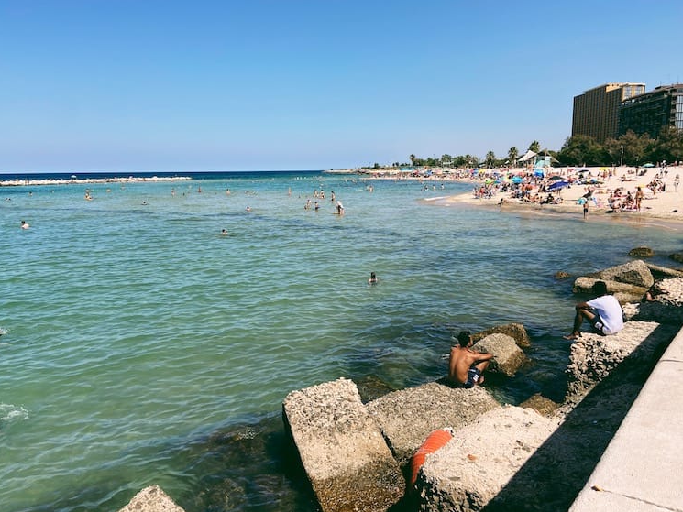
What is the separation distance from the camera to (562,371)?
973 cm

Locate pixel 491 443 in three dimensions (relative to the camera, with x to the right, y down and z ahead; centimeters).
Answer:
(169, 211, 510)

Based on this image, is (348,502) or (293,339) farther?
(293,339)

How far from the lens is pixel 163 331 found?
41.2 feet

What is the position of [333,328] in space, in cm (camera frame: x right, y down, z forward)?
(-24, 206, 1279)

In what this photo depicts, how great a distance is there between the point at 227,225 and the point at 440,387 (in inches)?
1262

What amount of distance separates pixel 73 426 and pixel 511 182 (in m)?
68.7

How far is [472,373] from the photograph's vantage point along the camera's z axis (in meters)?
8.47

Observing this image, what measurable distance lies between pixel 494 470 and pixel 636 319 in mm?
7007

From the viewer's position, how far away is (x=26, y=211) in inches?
2041

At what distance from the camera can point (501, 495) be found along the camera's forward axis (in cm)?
434

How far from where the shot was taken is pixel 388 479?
5.87 metres

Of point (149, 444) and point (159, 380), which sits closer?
point (149, 444)

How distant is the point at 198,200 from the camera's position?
67835 millimetres

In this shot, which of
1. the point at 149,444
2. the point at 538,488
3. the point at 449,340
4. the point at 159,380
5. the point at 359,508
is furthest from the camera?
the point at 449,340

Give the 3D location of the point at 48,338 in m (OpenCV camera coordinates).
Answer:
(-8.02, 2.25, 12.13)

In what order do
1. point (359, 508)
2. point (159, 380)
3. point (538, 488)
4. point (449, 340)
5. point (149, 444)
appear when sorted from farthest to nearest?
1. point (449, 340)
2. point (159, 380)
3. point (149, 444)
4. point (359, 508)
5. point (538, 488)

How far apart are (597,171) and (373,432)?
252 ft

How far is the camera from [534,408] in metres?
7.44

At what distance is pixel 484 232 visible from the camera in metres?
31.9

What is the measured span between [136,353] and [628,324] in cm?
1088

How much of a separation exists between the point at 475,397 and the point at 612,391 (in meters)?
1.92

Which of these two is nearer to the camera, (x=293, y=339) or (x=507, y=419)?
(x=507, y=419)
